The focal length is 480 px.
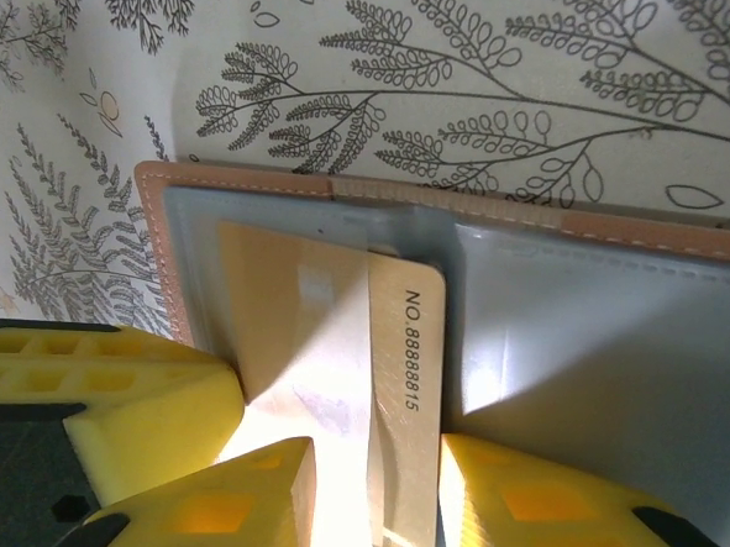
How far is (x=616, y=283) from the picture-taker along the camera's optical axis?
68 mm

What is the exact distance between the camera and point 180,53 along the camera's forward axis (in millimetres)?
107

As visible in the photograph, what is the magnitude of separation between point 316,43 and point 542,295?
0.194 ft

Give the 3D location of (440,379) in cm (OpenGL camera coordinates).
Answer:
(1.4, -1.9, -8.8)

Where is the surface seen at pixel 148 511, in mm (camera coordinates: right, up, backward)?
(-29, -32, -64)

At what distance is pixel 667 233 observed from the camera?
0.064 m

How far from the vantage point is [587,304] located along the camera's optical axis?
0.071m

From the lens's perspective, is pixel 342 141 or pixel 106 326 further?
pixel 106 326

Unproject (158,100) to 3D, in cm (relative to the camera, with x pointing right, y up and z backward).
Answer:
(-5.0, 4.2, -11.7)

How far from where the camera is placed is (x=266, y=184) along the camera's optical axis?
0.102 m

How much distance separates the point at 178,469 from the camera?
0.103m

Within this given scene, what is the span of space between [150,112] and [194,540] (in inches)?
3.96

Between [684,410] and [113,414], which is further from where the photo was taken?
[113,414]

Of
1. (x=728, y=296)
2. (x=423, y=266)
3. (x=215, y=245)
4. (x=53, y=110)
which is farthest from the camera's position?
(x=53, y=110)

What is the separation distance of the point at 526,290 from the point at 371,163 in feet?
0.119

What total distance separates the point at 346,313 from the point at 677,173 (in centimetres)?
5.9

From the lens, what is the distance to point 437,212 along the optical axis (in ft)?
0.266

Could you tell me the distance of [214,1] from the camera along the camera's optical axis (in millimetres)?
97

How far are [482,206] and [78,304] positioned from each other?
6.59 inches

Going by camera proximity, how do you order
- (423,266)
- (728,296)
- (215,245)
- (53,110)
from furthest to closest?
(53,110) → (215,245) → (423,266) → (728,296)

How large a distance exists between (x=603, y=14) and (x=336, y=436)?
0.093m

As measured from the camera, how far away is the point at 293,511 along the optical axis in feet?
0.231
